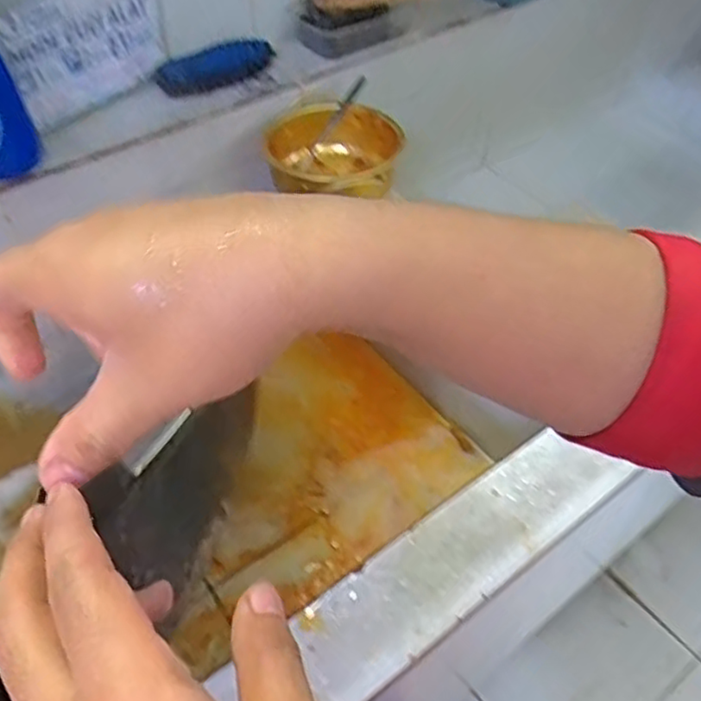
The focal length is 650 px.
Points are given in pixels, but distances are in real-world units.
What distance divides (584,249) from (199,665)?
2.007 feet

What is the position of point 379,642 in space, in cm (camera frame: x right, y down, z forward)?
(2.1, 21.7, 48.5)

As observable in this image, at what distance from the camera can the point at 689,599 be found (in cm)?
132.8

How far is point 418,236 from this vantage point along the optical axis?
205mm

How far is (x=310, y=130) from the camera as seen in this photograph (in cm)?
82.9

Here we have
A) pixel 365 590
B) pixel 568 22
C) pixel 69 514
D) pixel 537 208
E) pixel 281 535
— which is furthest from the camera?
pixel 537 208

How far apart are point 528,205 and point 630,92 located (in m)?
0.253

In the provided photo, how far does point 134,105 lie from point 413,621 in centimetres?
65.0

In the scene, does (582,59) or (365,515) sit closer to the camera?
(365,515)

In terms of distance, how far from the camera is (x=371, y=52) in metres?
0.853

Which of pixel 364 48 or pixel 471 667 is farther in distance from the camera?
pixel 471 667

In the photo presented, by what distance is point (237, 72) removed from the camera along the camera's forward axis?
2.633 feet

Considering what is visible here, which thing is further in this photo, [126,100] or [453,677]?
[453,677]

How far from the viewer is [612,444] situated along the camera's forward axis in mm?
278

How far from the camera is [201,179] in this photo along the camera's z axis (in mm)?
788

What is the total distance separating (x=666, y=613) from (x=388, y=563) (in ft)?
3.580

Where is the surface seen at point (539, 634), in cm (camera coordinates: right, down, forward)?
(38.6, 58.2, 133.7)

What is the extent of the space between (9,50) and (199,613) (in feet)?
2.041

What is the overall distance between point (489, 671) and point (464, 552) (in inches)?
35.49

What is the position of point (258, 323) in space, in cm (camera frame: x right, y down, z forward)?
(-2.8, -0.8, 19.9)

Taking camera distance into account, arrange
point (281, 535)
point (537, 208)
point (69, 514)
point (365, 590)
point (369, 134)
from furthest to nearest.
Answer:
point (537, 208) > point (369, 134) > point (281, 535) > point (365, 590) > point (69, 514)

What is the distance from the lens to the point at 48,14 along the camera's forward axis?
67.8 cm

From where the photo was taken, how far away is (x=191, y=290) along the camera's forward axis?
19.6cm
